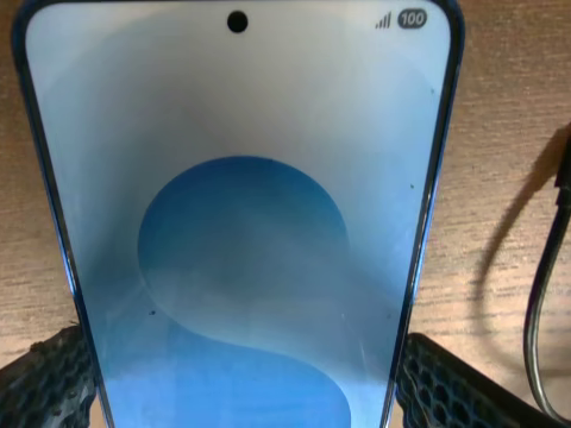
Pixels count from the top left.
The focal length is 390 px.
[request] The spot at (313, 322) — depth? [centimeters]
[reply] 8.8 cm
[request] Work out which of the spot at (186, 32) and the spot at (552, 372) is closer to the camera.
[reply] the spot at (186, 32)
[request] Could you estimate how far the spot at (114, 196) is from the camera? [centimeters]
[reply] 7.3 cm
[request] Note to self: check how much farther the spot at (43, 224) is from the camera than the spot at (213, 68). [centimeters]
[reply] 7.9 cm
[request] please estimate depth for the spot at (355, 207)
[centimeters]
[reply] 7.8 cm
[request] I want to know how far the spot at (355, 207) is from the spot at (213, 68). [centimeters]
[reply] 3.7 cm
